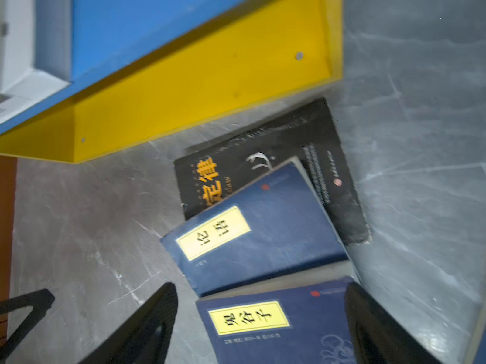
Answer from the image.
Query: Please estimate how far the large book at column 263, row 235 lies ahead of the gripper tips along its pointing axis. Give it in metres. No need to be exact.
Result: 0.11
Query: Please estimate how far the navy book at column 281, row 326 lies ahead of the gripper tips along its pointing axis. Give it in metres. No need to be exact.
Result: 0.06
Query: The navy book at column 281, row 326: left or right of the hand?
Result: right
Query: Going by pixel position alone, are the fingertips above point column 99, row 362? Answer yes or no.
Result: Yes.
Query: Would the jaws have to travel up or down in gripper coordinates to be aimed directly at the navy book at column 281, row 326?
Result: down
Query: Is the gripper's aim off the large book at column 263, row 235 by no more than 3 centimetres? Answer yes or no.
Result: No.
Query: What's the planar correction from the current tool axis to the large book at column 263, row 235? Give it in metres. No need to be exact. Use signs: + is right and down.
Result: [0.01, 0.06]
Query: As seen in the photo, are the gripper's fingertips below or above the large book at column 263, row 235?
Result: Below.
